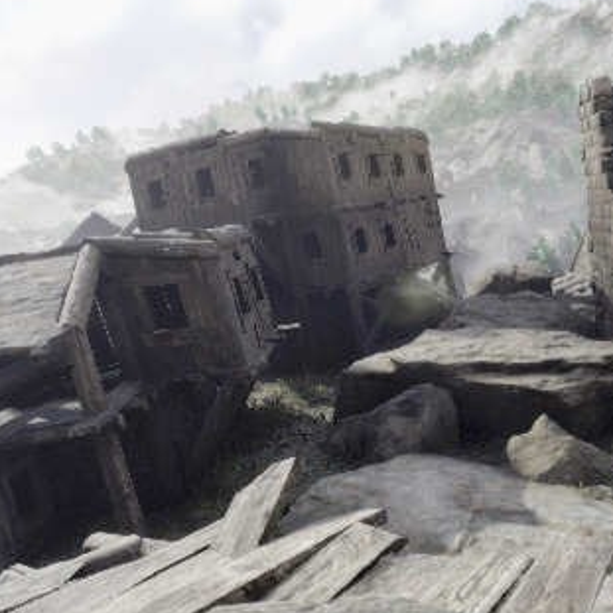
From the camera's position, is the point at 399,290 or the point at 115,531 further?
the point at 399,290

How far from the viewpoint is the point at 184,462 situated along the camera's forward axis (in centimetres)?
1541

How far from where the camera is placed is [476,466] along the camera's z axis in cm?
1210

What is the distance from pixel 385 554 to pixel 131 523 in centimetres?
908

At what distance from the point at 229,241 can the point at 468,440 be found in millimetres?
7243

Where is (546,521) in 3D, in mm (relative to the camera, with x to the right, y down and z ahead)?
(3741, 3352, 9063)

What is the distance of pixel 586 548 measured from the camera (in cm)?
412

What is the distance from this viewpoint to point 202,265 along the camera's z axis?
45.8 feet

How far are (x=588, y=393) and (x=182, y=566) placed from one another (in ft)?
35.6

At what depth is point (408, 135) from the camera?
28.7 metres

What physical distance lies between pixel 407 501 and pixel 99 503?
306 inches

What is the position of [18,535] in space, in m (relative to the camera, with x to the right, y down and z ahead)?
(-5.50, 4.54, 13.13)

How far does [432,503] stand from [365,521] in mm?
5294

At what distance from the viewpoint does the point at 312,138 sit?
23253 millimetres

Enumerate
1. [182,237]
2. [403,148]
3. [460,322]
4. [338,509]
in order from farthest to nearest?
1. [403,148]
2. [460,322]
3. [182,237]
4. [338,509]

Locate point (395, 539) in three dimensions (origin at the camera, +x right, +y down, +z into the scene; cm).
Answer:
(67, 176, 456)

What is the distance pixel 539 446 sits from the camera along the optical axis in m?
11.8

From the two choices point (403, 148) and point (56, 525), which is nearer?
point (56, 525)

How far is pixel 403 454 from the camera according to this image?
12951mm

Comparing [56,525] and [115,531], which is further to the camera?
[56,525]

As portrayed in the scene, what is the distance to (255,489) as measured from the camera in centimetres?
566

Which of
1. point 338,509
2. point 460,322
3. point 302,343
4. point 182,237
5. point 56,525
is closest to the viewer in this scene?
point 338,509

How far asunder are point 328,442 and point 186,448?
3427mm
